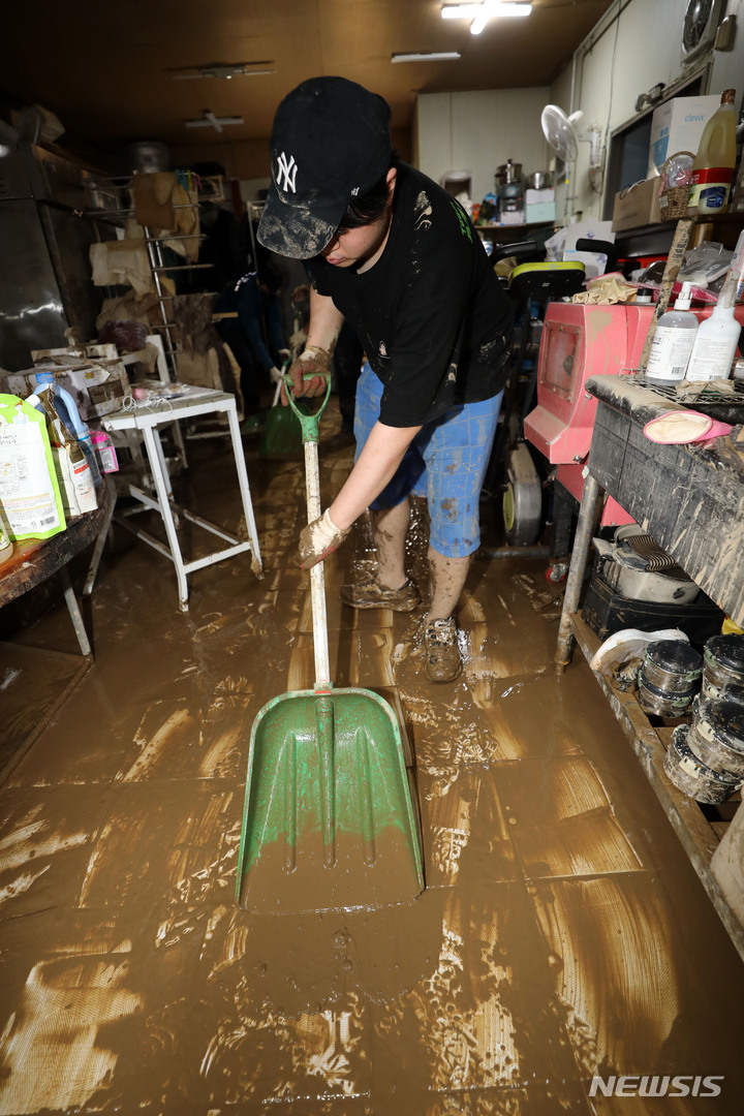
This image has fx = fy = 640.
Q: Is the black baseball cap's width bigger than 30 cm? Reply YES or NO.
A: NO
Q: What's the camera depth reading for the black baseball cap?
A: 90.3 cm.
